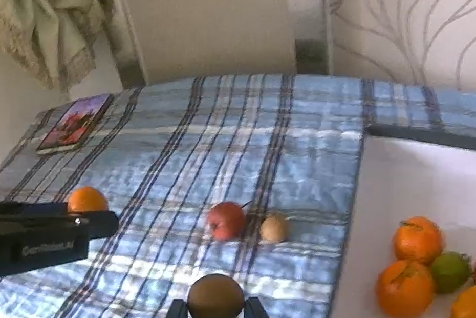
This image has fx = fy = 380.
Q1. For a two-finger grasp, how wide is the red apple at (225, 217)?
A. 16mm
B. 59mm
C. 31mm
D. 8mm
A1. C

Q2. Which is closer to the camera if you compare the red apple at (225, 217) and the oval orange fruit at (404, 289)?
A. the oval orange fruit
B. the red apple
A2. A

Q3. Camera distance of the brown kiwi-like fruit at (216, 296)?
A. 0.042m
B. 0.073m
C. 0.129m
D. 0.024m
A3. C

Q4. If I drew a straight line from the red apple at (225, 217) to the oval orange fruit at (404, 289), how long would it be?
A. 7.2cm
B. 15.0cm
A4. B

